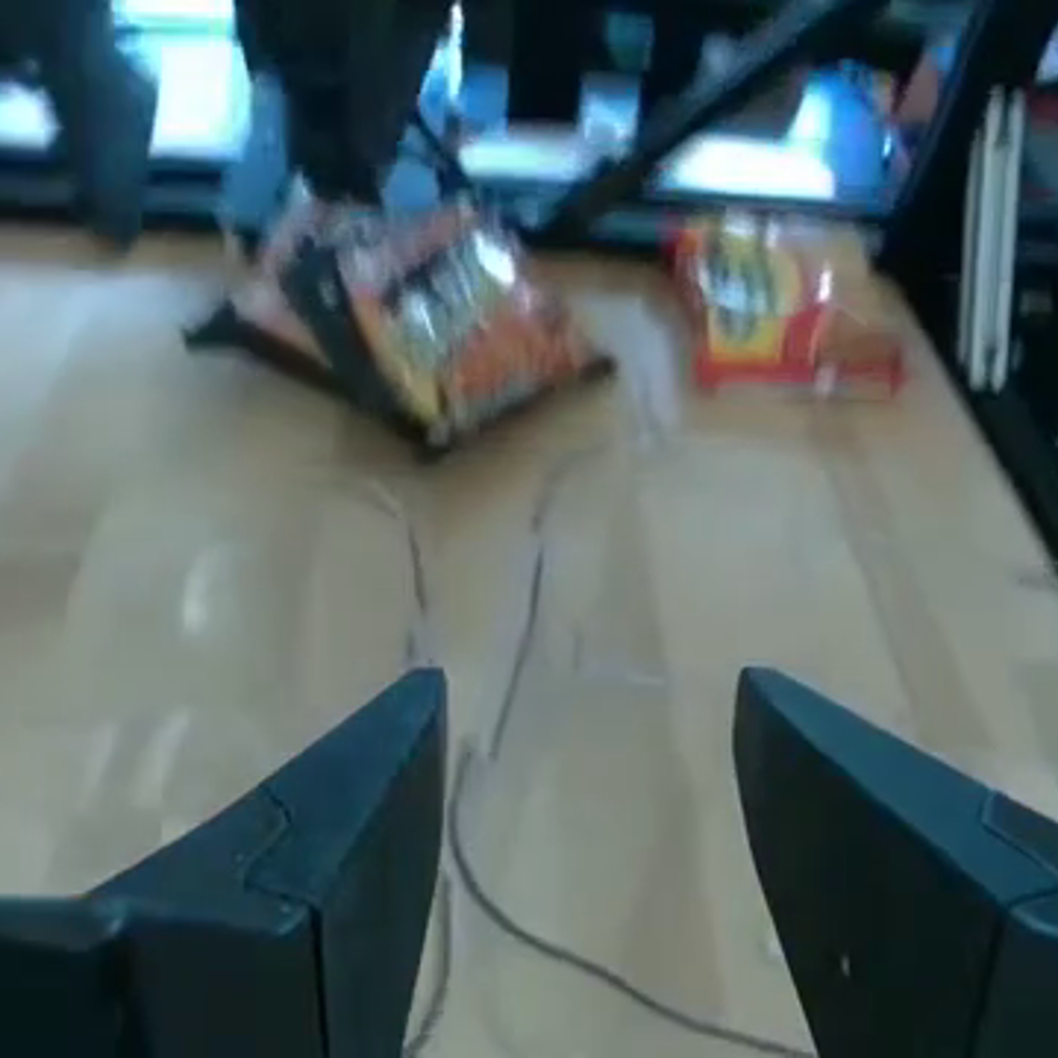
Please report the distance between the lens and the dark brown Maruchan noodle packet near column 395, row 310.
424 mm
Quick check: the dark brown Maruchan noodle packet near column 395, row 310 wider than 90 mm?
yes
